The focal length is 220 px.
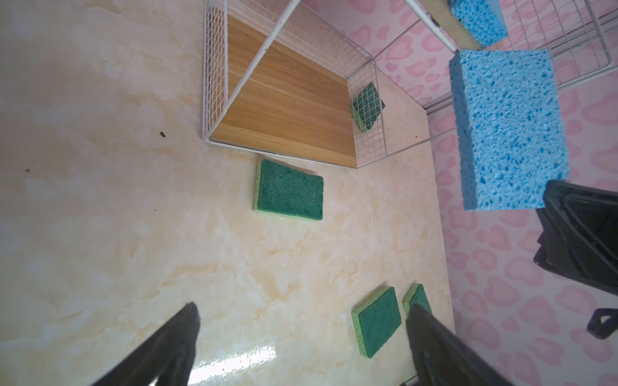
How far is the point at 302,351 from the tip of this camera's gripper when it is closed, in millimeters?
268

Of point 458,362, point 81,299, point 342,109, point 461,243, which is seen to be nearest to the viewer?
point 458,362

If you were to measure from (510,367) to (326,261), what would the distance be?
0.62m

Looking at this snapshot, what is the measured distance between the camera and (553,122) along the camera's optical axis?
0.17 meters

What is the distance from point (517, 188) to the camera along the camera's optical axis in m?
0.16

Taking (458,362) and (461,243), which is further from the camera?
(461,243)

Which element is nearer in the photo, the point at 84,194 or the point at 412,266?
the point at 84,194

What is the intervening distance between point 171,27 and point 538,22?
80.3cm

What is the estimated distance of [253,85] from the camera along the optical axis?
1.069 feet

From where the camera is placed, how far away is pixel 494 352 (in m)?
0.58

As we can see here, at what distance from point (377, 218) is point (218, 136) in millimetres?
358

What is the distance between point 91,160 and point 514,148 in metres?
0.37

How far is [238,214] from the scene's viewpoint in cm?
28.8

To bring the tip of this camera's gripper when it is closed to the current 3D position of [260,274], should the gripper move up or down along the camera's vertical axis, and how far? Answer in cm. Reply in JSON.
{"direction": "down", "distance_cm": 5.3}

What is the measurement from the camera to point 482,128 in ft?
0.55

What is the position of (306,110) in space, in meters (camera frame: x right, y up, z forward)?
(0.008, 0.136, 0.384)

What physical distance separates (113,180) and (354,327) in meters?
0.40

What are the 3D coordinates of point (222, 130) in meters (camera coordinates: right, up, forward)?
(-0.104, 0.075, 0.282)

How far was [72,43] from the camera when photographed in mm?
214

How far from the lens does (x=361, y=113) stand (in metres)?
0.47

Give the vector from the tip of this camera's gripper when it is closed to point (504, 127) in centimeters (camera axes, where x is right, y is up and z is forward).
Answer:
(15.7, 9.7, 7.3)

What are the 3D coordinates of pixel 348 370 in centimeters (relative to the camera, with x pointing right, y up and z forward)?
(7.5, -27.1, 35.1)

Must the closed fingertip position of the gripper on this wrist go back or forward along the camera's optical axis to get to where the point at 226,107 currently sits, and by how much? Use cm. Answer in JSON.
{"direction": "forward", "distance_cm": 11.5}

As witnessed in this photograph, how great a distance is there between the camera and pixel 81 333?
0.19 m

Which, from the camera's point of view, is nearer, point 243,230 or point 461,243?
point 243,230

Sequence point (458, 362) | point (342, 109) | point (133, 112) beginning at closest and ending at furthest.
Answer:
point (458, 362) → point (133, 112) → point (342, 109)

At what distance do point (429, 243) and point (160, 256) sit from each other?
632 mm
